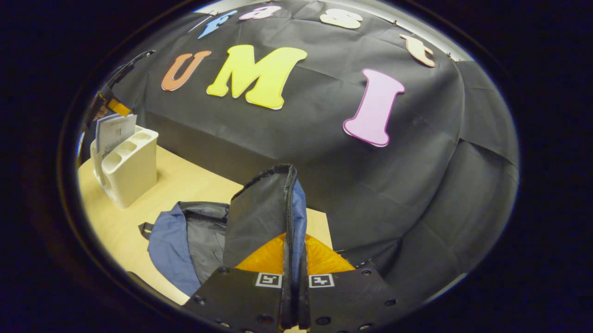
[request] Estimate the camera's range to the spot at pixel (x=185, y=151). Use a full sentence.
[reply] The distance from the camera to the spot at pixel (x=185, y=151) comes out to 57.3 cm.
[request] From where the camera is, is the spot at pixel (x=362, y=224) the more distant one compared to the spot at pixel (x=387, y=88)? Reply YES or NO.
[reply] YES.
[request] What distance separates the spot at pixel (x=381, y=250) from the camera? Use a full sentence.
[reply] Measured from the camera, the spot at pixel (x=381, y=250) is 58.0 cm away.
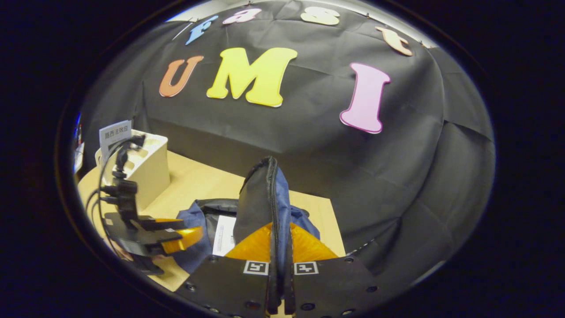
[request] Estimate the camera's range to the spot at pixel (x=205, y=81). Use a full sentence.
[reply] The distance from the camera to the spot at pixel (x=205, y=81) comes out to 47.4 cm.
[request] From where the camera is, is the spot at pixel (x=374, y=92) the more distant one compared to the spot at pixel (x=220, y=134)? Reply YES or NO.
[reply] NO.
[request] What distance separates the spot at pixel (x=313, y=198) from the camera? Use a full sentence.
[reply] Measured from the camera, the spot at pixel (x=313, y=198) is 60.4 cm away.
